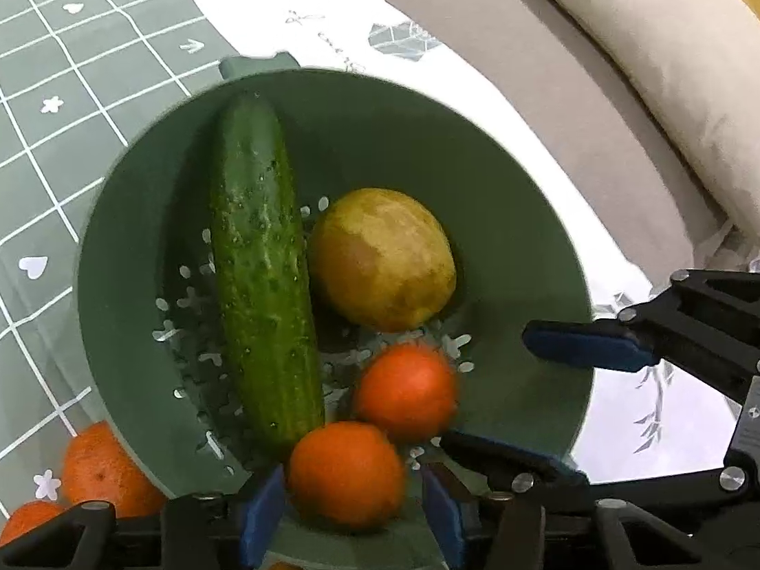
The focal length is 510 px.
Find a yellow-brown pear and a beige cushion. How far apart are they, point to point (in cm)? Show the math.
Yellow-brown pear: pixel (385, 259), depth ≈ 20.1 cm
Beige cushion: pixel (659, 66), depth ≈ 34.5 cm
Difference in the image plane ≈ 34.1 cm
Depth difference = 34.5 - 20.1 = 14.4 cm
Straight-line distance = √(difference in the image plane² + depth difference²) = √(34.1² + 14.4²) = 37.0 cm
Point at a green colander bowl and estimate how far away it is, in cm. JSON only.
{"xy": [523, 203], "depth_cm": 21.5}
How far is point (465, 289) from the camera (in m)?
0.26
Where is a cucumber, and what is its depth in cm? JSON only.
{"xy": [265, 278], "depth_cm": 18.3}
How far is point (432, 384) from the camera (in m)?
0.21
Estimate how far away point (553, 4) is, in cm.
40.8
